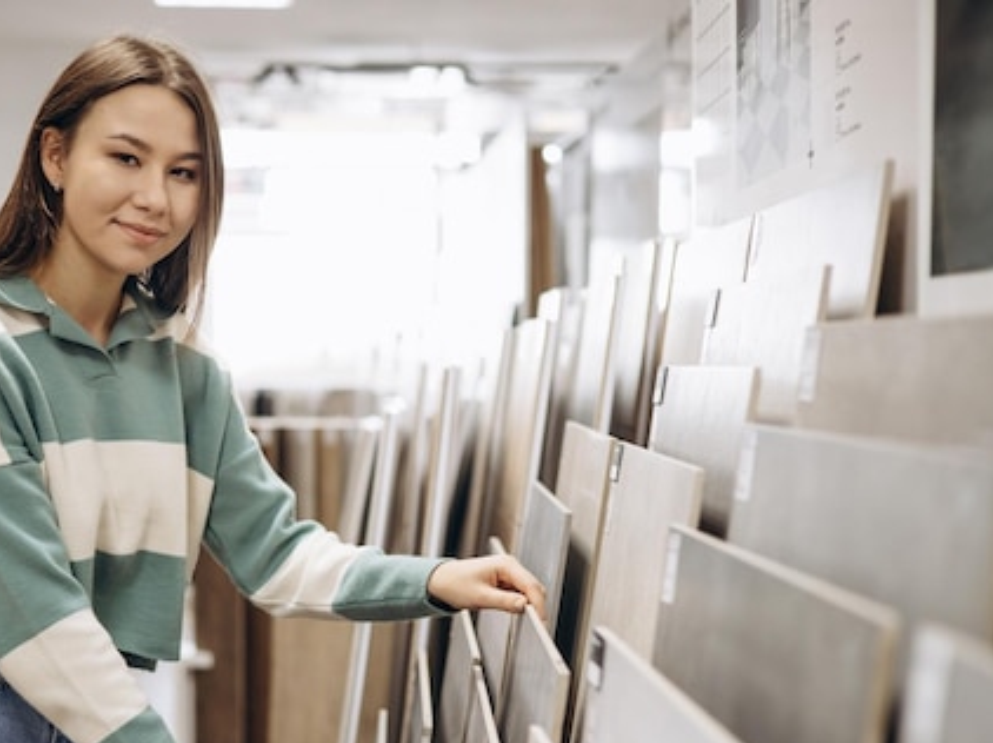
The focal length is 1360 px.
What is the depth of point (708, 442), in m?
1.35
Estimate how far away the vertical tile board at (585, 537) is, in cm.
160.5
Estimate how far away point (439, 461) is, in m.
2.37
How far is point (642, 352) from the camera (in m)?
1.93
